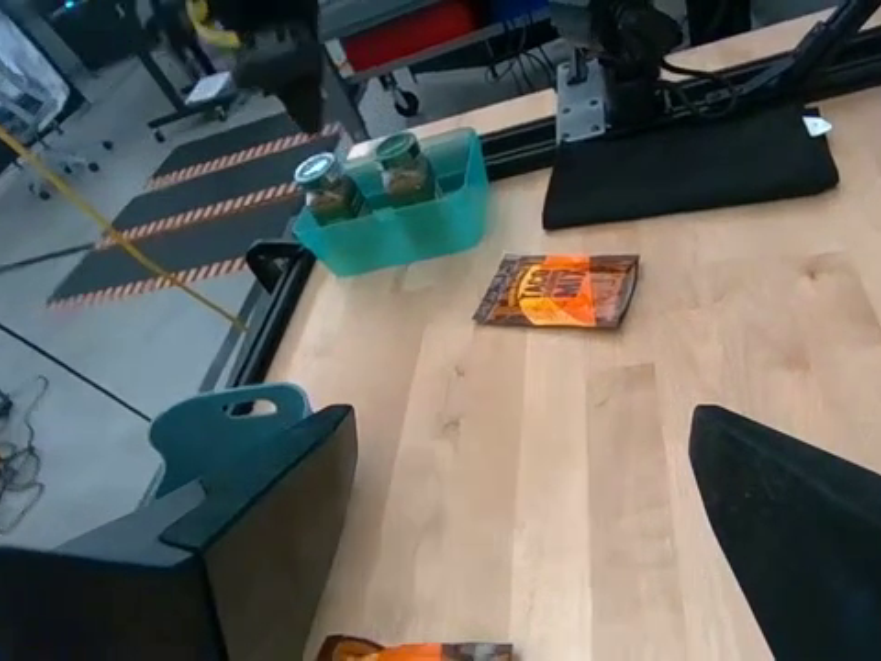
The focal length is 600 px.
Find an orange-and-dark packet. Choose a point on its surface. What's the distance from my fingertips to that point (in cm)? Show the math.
Where the fingertips would meet: pixel (523, 440), depth: about 11.0 cm
Orange-and-dark packet: pixel (551, 291), depth: about 48.1 cm
Forward = object depth - fingertip depth = 48.1 - 11.0 = 37.1 cm
Right of the fingertips: about 5.7 cm
Down from the fingertips: about -5.6 cm
Total distance = sqrt(forward^2 + right^2 + down^2) = sqrt(37.1^2 + 5.7^2 + (-5.6)^2) = 38.0 cm
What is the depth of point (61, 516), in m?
1.877
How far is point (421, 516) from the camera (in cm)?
39.5
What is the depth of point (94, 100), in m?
5.329
